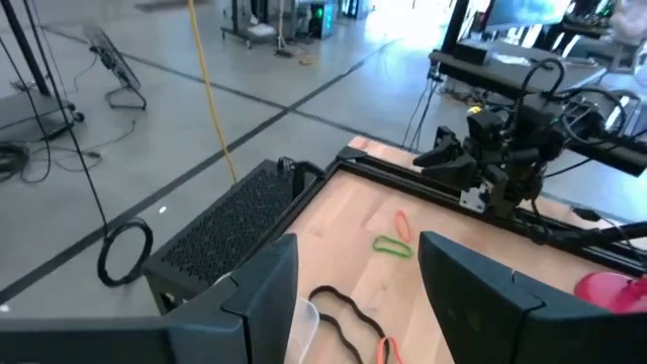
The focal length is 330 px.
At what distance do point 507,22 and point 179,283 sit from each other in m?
1.210

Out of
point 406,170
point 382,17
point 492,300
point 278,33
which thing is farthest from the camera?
point 382,17

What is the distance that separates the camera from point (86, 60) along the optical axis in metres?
3.051

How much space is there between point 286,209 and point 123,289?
1103 millimetres

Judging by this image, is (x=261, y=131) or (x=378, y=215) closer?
(x=378, y=215)

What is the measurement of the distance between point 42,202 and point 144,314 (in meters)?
0.927

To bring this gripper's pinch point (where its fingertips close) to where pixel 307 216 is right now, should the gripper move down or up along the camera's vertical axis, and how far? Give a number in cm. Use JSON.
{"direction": "down", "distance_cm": 4.3}

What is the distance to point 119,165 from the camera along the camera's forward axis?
1.945 meters

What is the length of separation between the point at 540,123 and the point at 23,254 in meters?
1.926

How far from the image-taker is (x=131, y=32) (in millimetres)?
3787

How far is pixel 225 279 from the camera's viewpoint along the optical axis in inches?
2.88

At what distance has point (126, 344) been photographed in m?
0.035

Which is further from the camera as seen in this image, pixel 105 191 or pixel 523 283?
pixel 105 191

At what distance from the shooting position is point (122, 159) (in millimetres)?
2000

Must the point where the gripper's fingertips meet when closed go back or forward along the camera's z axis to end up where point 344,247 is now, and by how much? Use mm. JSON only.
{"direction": "forward", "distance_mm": 478}

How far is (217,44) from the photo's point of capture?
377.2cm

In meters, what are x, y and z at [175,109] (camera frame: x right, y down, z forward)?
(-1.176, -0.588, 2.541)

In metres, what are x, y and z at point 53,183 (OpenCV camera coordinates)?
(-1.489, -0.008, 1.764)

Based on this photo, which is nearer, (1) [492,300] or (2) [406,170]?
(1) [492,300]

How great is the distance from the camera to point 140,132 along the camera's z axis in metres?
2.236

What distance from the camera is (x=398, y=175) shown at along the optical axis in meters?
0.759

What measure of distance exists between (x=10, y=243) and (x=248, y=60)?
2.689 metres

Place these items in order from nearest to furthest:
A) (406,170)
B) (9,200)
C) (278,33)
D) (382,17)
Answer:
1. (406,170)
2. (9,200)
3. (278,33)
4. (382,17)

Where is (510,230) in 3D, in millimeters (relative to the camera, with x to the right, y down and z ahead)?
(377, 92, 666)

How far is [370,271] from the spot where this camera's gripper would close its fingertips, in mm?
464

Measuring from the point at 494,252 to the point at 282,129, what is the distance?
2.050 m

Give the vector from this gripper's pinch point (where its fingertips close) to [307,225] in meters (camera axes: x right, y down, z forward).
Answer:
(-0.044, 0.058, 0.509)
